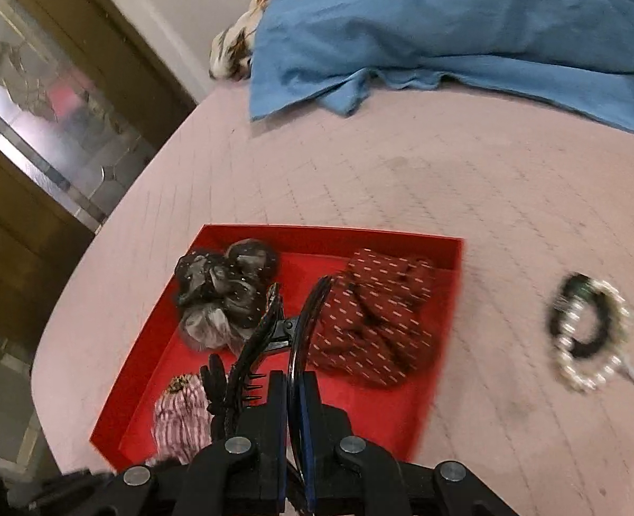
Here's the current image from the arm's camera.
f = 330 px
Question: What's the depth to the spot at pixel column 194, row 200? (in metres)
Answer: Roughly 0.423 m from the viewpoint.

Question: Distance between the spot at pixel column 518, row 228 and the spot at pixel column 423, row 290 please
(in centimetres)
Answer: ~10.8 cm

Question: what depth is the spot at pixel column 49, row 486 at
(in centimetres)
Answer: Approximately 12.1 cm.

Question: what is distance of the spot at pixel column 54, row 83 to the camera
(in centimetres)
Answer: Roughly 61.5 cm.

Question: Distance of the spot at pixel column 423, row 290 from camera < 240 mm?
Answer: Yes.

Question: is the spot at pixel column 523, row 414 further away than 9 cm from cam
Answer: Yes.

